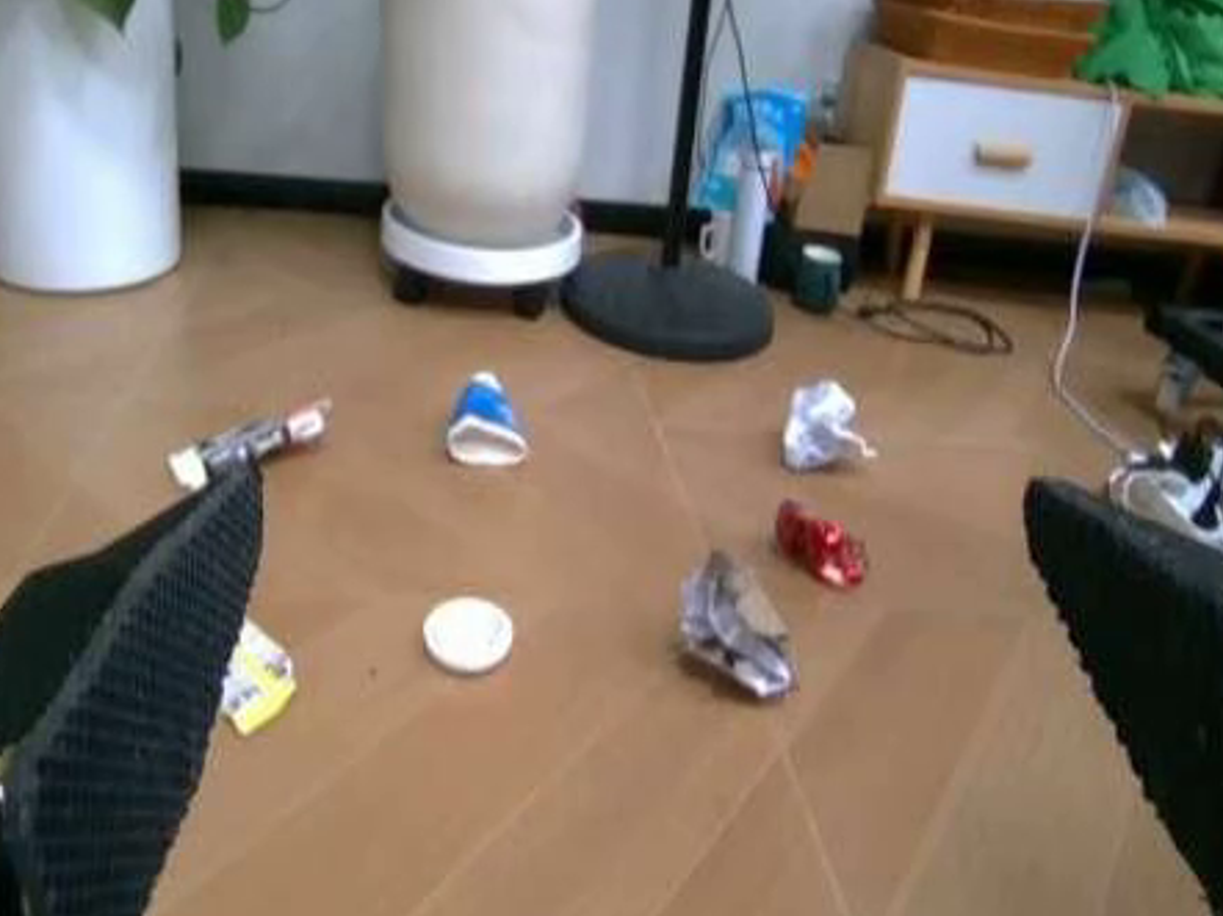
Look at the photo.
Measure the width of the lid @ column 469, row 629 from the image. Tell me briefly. 9.7 cm
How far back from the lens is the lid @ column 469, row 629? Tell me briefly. I'd say 95.7 cm.
